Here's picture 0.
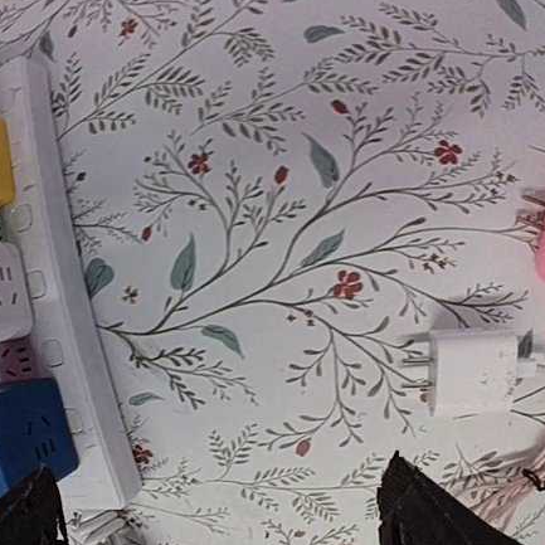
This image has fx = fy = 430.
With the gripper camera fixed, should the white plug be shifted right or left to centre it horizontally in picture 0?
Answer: left
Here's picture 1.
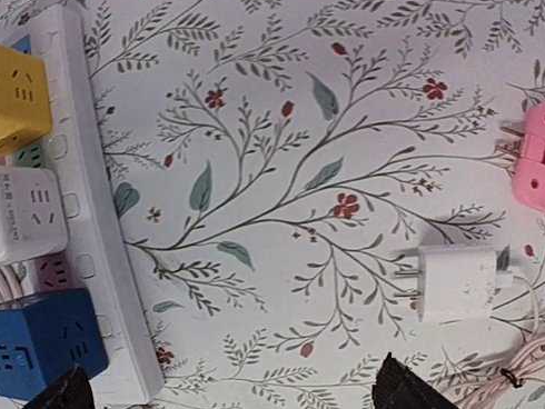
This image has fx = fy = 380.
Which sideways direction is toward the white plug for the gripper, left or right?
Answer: right
